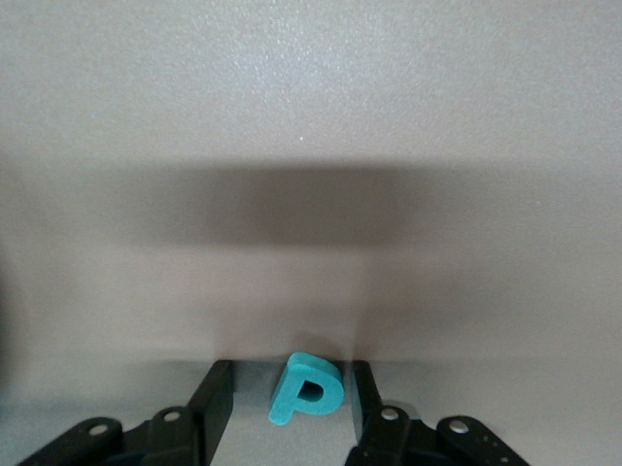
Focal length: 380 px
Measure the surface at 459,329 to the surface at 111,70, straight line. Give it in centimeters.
15.6 centimetres
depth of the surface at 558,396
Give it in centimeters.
15.7 centimetres
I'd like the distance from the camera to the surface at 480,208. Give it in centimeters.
13.4 centimetres
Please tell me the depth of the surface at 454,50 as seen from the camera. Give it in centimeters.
12.0 centimetres
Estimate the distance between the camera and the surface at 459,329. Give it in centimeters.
14.8 centimetres
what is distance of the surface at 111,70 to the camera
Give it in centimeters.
12.2 centimetres
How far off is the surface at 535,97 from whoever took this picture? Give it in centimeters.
12.4 centimetres
